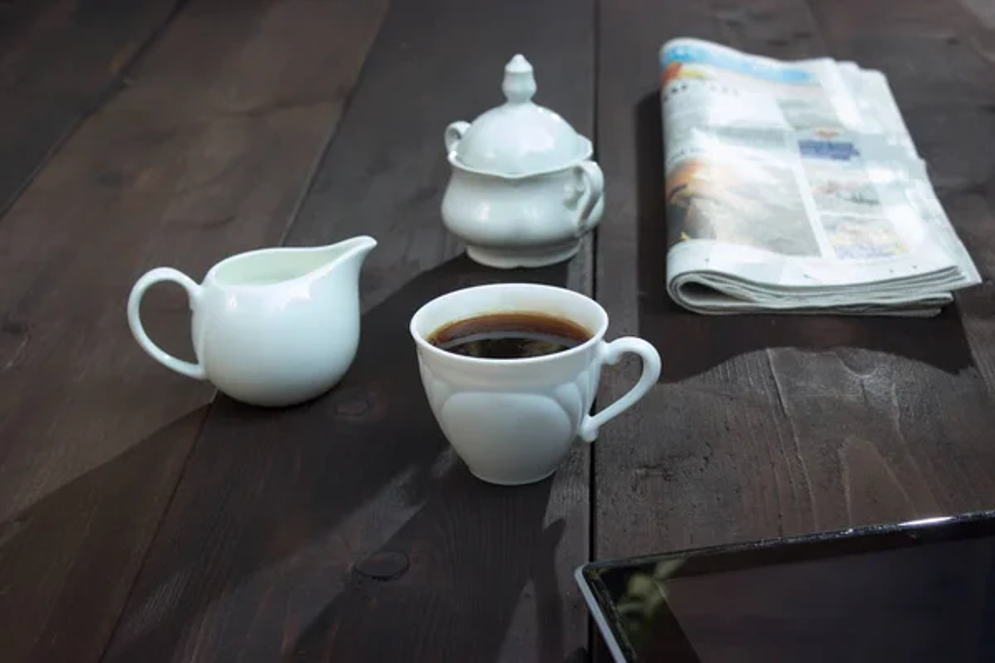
Operator: When you look at this picture and think about how far things are from the camera, which would you say is nearer, the folded newspaper or the white creamer jug?
Robot: white creamer jug
Operator: I'm curious how wide the white creamer jug is. Give it in mm. Just the number.
Robot: 74
Operator: Can you see whether the white coffee cup or the white sugar bowl is farther from the camera?
Robot: white sugar bowl
Operator: Is the folded newspaper more than 100 millimeters wide, edge to edge?
Robot: Yes.
Operator: gripper aperture needed for the white sugar bowl, in mm? Just the number.
Robot: 86
Operator: Can the hand, opened 39 millimeters, get around the white coffee cup?
Robot: No.
